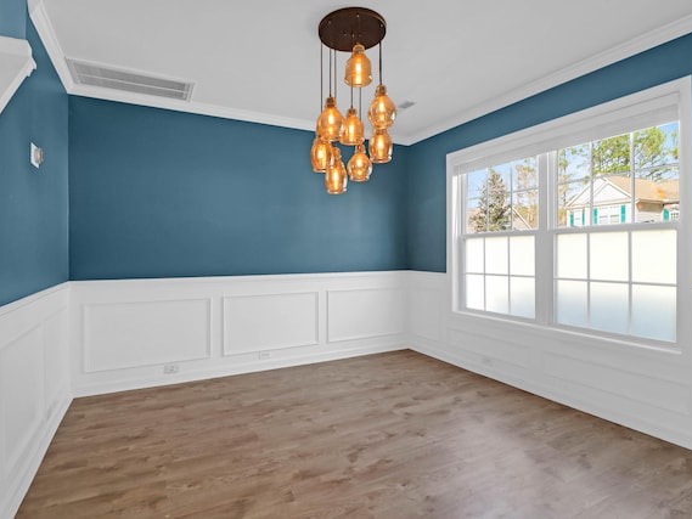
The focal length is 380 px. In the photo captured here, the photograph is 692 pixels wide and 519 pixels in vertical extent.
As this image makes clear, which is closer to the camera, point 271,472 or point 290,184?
point 271,472

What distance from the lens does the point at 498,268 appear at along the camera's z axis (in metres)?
4.11

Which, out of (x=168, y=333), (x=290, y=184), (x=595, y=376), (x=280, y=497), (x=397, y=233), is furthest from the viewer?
(x=397, y=233)

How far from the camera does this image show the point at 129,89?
3407mm

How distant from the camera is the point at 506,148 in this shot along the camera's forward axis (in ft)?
12.6

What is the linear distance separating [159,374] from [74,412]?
2.53 ft

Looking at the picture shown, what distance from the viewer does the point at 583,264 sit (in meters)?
3.32

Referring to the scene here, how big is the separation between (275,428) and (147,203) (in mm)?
2484

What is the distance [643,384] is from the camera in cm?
285

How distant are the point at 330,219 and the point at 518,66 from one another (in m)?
2.47

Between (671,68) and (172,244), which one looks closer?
(671,68)

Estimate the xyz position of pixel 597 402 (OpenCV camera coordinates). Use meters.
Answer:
(2.01, 1.15, 3.10)

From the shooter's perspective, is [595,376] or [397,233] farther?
[397,233]

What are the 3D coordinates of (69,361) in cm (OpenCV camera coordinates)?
(-247, 91, 327)

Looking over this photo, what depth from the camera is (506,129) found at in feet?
12.7

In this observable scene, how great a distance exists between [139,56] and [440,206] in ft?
11.4

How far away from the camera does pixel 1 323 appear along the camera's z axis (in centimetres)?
169

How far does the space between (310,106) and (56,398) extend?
11.4 ft

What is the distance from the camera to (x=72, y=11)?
7.76 feet

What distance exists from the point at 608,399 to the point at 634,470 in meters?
0.82

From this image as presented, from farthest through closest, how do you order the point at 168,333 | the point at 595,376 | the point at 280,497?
the point at 168,333 > the point at 595,376 > the point at 280,497

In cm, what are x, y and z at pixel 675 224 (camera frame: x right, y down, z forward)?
(230, -25, 274)

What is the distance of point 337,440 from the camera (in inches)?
103
